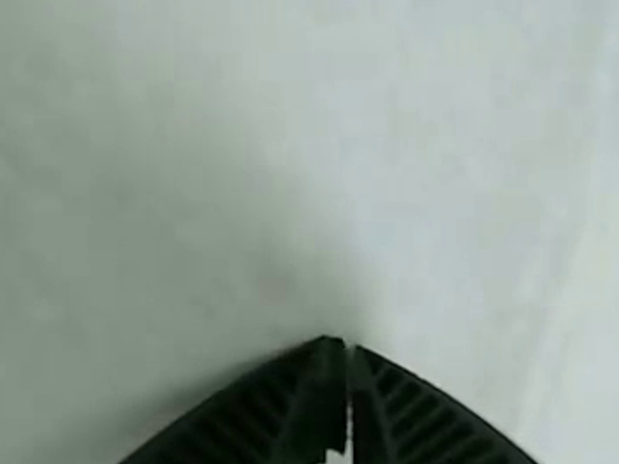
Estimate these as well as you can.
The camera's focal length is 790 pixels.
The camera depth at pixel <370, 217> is 4.7 inches.
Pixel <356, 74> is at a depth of 4.5 inches.
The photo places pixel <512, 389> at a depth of 4.9 inches.
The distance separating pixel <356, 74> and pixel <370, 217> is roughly 0.8 inches.
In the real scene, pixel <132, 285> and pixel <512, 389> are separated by 2.4 inches, point to point.
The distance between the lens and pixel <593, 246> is 4.8 inches.
